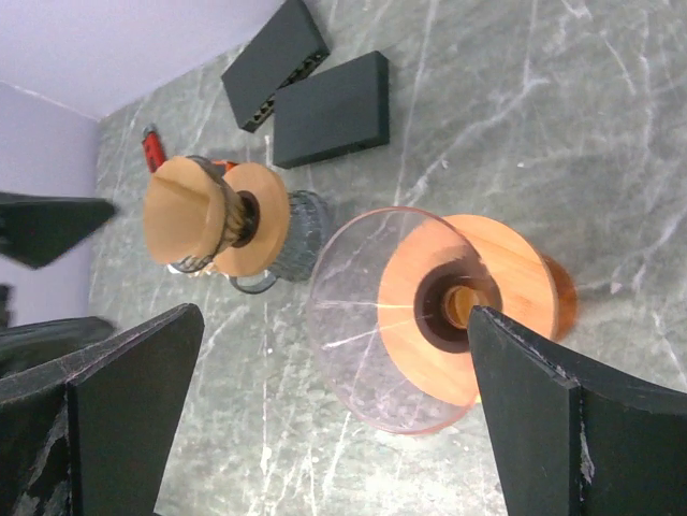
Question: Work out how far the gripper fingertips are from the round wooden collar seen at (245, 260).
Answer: 34.6 cm

